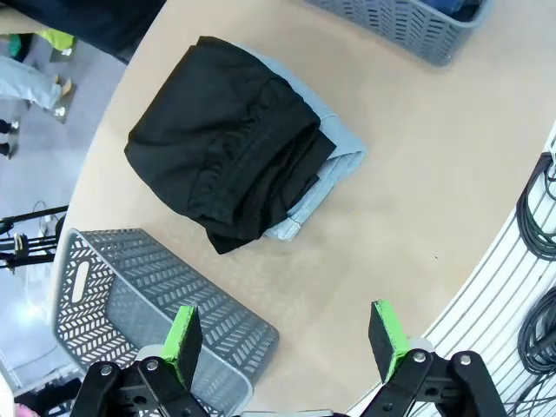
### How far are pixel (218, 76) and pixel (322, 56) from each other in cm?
Approximately 14.1 cm

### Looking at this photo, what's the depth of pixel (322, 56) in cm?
Approximately 35.9 cm

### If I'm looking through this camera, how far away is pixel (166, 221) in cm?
Approximately 44.5 cm

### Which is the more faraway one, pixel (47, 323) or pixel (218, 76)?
Pixel (47, 323)

